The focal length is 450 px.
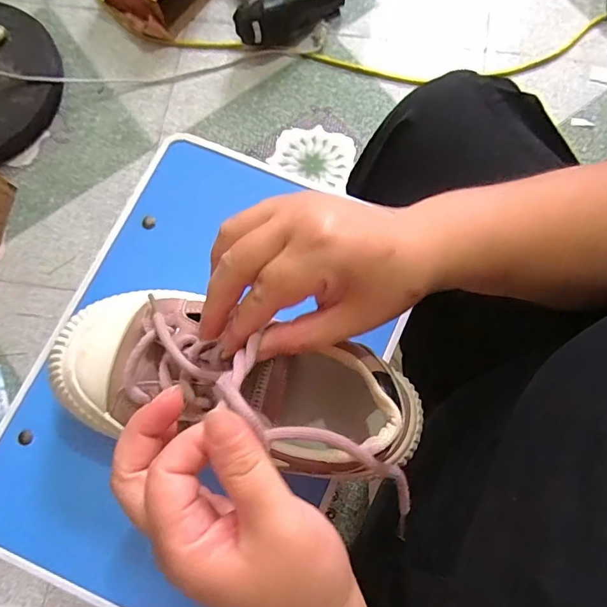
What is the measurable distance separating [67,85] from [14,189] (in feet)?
0.81

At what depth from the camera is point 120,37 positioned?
104.9 centimetres

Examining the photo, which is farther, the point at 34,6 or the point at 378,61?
the point at 34,6

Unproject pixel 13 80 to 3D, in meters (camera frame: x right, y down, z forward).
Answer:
(-0.533, -0.399, 0.971)

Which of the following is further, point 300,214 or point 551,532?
point 300,214

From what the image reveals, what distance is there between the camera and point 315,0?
3.215ft

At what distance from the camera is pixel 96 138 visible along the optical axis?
0.97 metres

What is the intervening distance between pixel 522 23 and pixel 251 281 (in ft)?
3.53

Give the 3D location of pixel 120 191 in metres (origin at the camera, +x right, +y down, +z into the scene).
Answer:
(-0.334, -0.195, 0.921)

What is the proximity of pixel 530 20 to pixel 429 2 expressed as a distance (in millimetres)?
214

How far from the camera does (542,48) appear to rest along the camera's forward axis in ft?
3.17

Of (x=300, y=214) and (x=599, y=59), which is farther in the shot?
(x=599, y=59)

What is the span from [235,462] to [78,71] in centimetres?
108.7

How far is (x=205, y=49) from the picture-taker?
3.377ft

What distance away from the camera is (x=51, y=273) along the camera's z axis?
0.89 meters

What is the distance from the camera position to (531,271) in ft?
0.91

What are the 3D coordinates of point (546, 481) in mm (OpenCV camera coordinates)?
(109, 80, 183)

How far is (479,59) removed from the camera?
98.1cm

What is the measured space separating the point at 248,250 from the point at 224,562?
13.7 centimetres

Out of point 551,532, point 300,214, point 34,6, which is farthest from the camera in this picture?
point 34,6

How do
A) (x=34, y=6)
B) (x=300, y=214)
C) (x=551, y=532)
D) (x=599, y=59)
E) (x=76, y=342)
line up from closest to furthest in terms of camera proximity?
(x=551, y=532)
(x=300, y=214)
(x=76, y=342)
(x=599, y=59)
(x=34, y=6)

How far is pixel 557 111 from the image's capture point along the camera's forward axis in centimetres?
91.0

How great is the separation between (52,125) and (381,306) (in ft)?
3.21
